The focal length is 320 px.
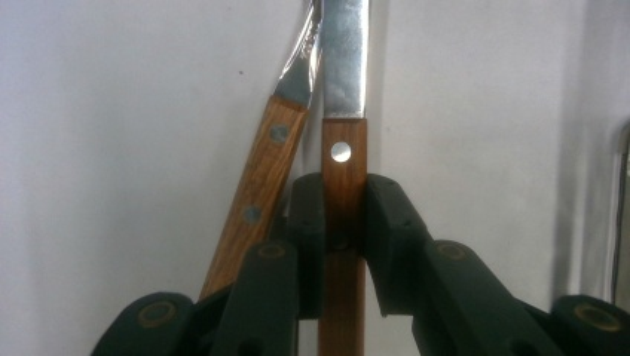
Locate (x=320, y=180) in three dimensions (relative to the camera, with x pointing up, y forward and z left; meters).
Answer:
(-0.001, 0.086, -0.002)

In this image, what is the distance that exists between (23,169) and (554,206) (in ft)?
0.618

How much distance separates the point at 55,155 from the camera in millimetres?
104

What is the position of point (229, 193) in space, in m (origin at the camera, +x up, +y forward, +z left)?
(-0.005, 0.110, 0.029)

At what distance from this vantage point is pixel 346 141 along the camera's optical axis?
0.273 ft

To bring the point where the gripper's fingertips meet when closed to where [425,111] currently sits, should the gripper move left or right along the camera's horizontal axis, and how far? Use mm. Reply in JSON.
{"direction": "right", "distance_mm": 31}

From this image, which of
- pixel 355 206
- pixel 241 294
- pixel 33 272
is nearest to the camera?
pixel 241 294

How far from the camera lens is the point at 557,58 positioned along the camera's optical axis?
0.384ft

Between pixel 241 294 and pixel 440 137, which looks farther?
pixel 440 137

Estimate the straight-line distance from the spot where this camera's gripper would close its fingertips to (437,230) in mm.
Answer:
40

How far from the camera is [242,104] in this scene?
0.354ft

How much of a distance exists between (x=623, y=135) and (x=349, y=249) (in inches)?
4.69

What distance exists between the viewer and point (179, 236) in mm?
110

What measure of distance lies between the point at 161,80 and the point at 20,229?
0.068 metres

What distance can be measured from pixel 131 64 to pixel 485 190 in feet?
0.428

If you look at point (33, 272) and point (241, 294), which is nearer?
point (241, 294)

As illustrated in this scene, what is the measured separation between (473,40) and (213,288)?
119mm

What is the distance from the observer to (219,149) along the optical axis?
0.356 ft

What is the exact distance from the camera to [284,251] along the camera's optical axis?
2.54 inches

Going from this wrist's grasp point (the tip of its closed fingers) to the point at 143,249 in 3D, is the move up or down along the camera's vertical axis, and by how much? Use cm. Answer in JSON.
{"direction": "down", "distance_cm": 1.8}

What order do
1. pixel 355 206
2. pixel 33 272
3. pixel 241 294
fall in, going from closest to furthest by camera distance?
pixel 241 294, pixel 355 206, pixel 33 272

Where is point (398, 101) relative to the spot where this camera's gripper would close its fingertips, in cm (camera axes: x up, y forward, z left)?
(3.3, 0.1, -2.1)

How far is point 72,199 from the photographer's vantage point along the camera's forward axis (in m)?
0.106

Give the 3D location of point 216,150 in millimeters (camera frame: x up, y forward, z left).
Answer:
(9, 109, 33)

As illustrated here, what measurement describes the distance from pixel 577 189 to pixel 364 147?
0.097 metres

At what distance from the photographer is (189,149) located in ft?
0.353

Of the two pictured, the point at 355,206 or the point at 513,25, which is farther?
the point at 513,25
